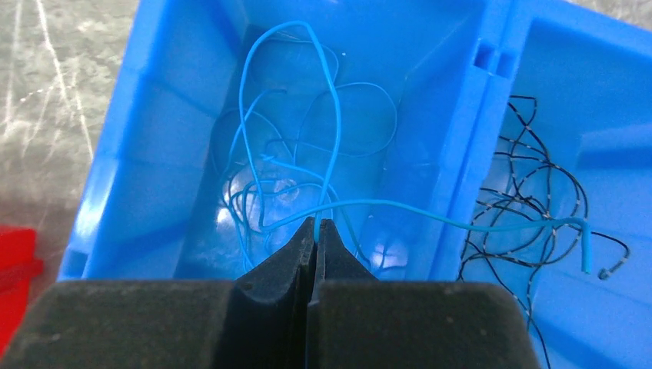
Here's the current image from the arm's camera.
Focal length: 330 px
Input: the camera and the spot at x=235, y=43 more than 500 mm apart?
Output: no
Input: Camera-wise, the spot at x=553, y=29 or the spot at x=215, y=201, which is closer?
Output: spot at x=553, y=29
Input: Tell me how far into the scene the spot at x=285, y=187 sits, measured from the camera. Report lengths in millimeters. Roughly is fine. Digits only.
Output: 249
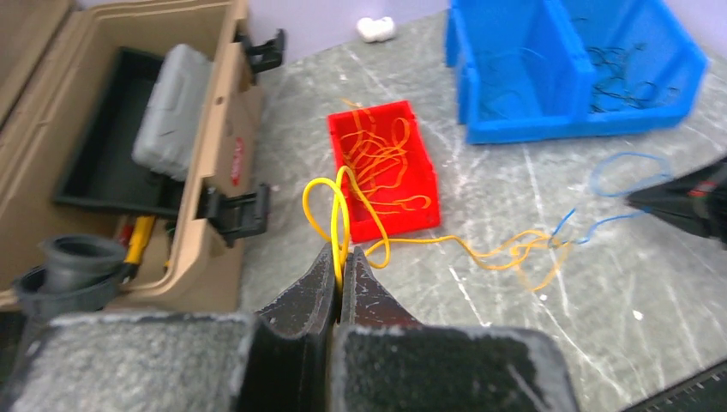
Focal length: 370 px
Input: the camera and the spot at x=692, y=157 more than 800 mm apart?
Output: no
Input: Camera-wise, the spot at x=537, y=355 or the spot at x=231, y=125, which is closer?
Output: spot at x=537, y=355
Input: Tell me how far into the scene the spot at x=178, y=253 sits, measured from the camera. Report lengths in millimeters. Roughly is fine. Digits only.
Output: 328
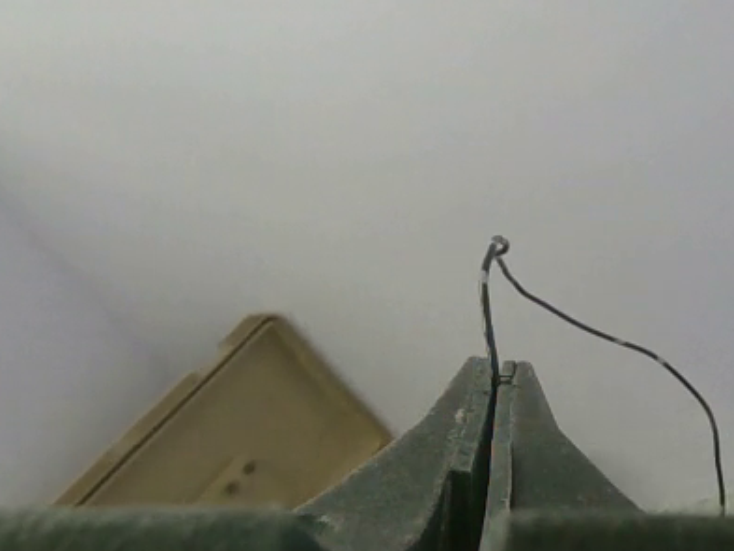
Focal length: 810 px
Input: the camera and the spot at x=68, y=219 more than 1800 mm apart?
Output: no
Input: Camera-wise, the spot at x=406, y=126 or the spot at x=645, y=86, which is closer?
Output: spot at x=645, y=86
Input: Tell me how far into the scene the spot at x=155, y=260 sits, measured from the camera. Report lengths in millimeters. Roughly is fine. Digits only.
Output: 1036
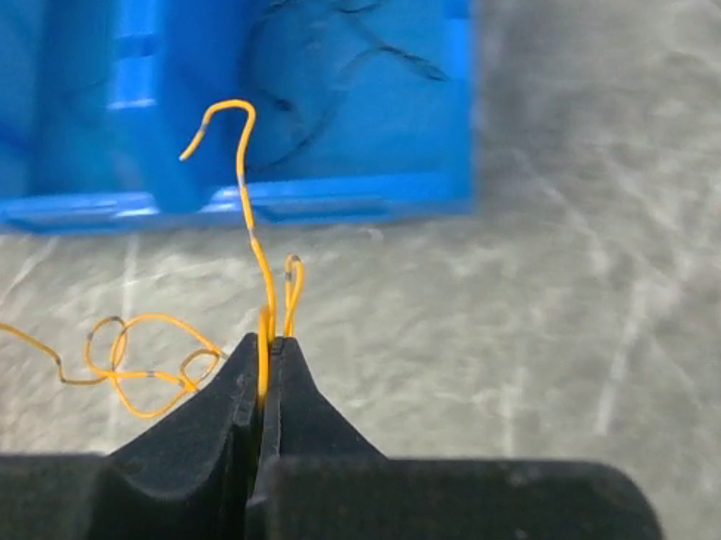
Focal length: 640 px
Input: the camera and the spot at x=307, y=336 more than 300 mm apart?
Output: yes
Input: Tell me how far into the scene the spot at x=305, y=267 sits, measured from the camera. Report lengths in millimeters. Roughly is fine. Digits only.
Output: 377
